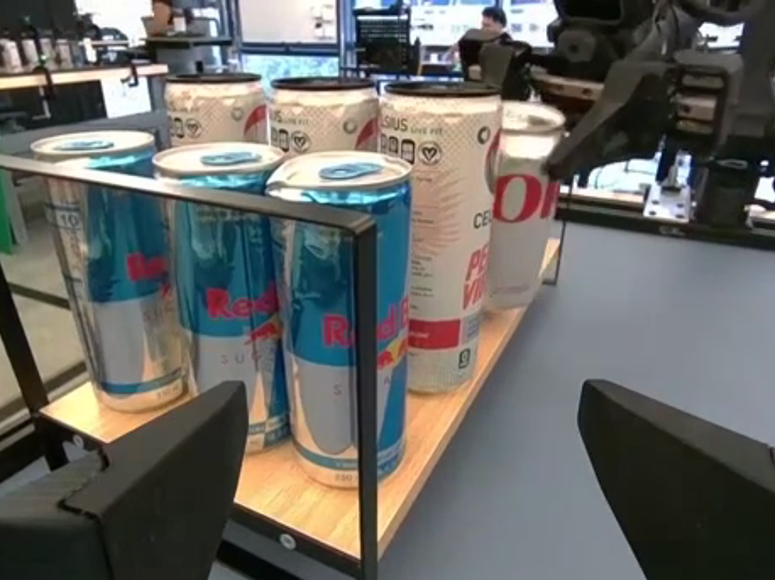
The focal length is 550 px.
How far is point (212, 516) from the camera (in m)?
0.088
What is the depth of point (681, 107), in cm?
30.3
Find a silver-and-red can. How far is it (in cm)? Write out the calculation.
Pixel: (528, 193)
Edge pixels: (515, 307), (535, 103)
Apparent size = sqrt((535 - 515)^2 + (307 - 103)^2) = 205 px
Physical size ≈ 12.8 cm
Depth = focal length * physical size / apparent size = 550 * 12.8 / 205 = 34.3 cm
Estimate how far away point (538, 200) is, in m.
0.326
